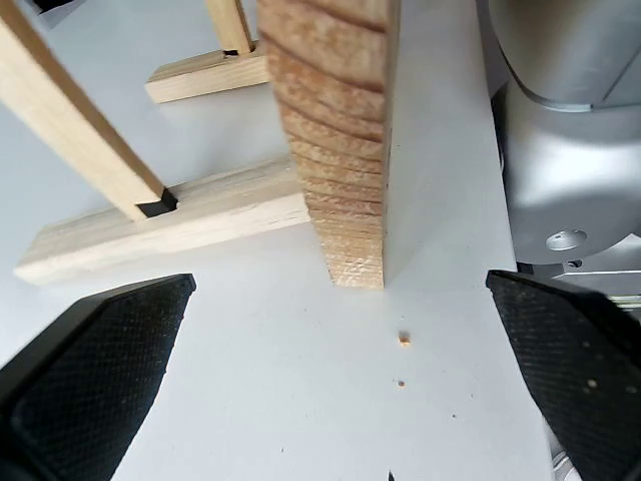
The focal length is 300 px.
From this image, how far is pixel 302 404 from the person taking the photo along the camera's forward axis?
0.425 feet

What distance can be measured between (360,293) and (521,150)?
0.139 metres

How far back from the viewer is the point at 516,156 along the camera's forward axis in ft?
0.631

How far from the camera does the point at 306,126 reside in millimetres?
74

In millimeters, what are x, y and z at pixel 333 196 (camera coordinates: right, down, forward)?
(1, -19, 92)

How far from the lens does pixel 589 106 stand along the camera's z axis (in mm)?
155

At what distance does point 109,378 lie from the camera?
6.4cm

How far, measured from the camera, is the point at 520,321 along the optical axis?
0.082m

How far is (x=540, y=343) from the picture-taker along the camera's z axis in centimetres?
7.5

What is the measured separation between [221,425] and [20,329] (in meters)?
0.160

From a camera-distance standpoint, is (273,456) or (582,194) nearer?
(273,456)

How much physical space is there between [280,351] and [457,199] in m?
0.124

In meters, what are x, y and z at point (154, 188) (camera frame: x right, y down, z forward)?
(-0.101, -0.041, 0.176)

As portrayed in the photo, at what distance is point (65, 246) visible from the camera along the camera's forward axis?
19.9cm

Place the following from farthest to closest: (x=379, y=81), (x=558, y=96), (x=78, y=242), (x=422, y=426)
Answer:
(x=78, y=242) > (x=558, y=96) > (x=422, y=426) > (x=379, y=81)

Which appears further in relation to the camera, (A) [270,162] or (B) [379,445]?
(A) [270,162]

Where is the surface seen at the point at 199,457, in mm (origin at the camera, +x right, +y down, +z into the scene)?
(-55, 83, 128)

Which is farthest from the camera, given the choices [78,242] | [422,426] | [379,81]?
[78,242]

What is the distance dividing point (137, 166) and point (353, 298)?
0.444 ft

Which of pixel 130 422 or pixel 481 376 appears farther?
pixel 481 376

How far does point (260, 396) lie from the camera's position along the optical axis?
0.135 m

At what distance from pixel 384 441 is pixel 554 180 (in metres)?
0.182
